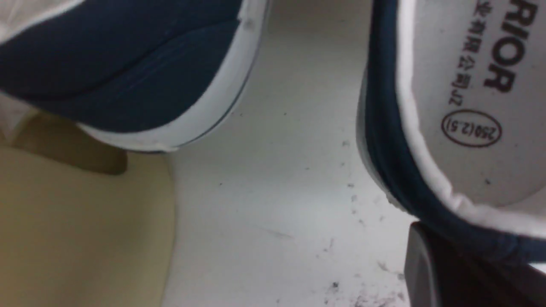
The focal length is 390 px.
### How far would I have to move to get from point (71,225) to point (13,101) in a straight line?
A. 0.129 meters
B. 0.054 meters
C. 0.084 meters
A.

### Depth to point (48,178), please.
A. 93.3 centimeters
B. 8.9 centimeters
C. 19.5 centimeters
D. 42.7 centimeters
C.

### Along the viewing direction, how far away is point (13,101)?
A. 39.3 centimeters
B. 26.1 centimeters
B.

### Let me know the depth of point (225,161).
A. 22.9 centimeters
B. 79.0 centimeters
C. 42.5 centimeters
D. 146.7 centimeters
A.

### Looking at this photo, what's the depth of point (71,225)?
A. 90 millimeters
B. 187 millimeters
B.

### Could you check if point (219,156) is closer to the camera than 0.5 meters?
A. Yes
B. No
A.

